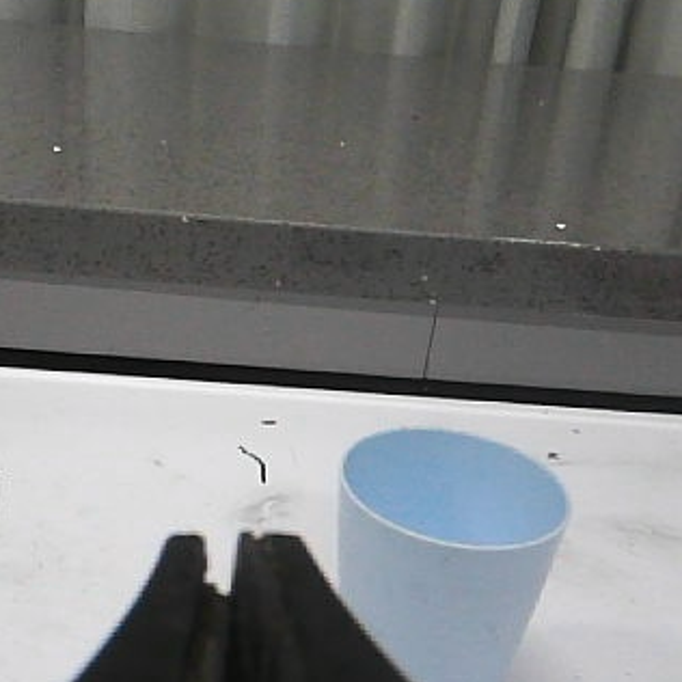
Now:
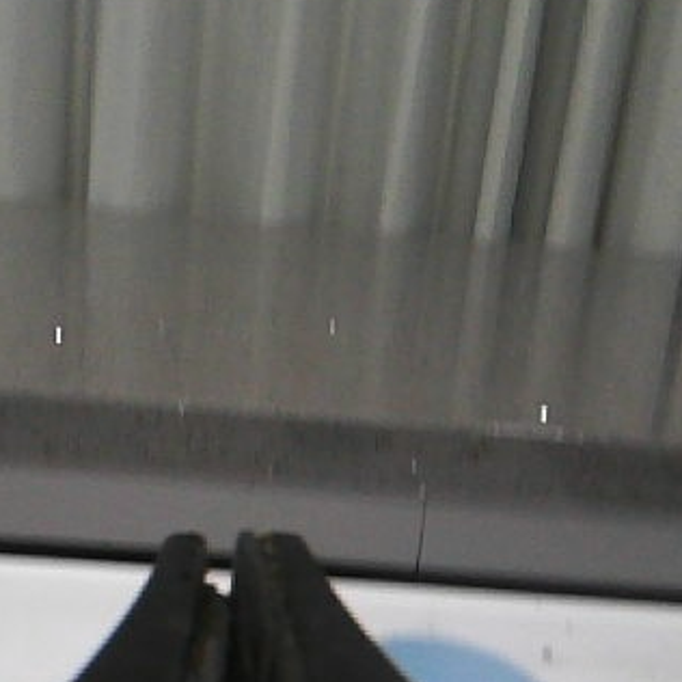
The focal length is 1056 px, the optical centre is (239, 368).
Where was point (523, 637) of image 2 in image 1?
[530, 437]
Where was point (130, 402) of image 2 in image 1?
[131, 210]
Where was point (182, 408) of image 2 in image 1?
[185, 217]
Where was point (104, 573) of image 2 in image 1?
[108, 378]
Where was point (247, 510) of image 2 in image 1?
[251, 322]
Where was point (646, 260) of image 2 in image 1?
[670, 83]
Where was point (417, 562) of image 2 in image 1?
[425, 369]
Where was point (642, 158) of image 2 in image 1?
out of view
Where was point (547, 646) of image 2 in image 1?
[553, 448]
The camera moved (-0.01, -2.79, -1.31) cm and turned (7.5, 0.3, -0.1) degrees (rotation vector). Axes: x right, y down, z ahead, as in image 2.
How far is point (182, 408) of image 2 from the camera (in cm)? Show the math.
Match in image 1: (185, 217)
Lens distortion: small
Without the rotation = (185, 217) rotated by (-7.5, -0.3, 0.1) degrees = (180, 356)
Parallax in y = 356 − 408 = -52 px
Pixels from centre = 356 − 368 = -12 px
Depth = (focal length × move down − pixels from centre × move ahead) ÷ parallax = (1056 × (-2.79) − (-12) × (-1.31)) ÷ (-52) = (-2946.24 − 15.72) ÷ (-52) = -2961.96 ÷ (-52) = 57.0 cm
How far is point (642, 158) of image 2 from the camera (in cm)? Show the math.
Match in image 1: out of view, so can't triangulate
Estimated depth ≈ 113.9 cm
